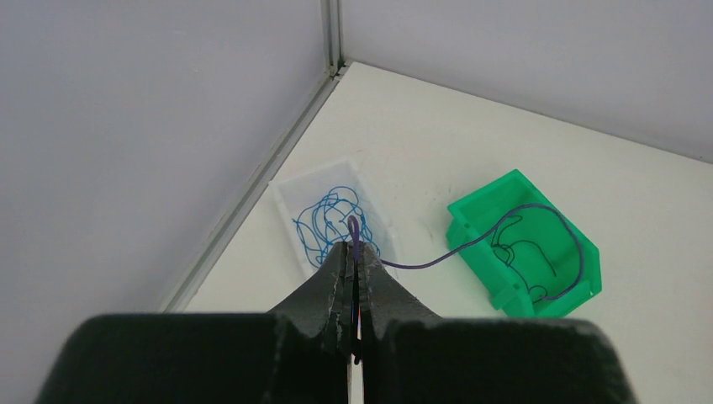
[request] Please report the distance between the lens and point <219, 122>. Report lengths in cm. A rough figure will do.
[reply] 51 centimetres
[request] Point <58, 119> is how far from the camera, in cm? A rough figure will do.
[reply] 32 centimetres
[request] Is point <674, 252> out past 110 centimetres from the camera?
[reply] nope
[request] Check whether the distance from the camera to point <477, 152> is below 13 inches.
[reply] nope
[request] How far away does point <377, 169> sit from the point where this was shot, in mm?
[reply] 590 millimetres
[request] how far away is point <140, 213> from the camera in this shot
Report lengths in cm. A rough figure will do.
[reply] 44 centimetres
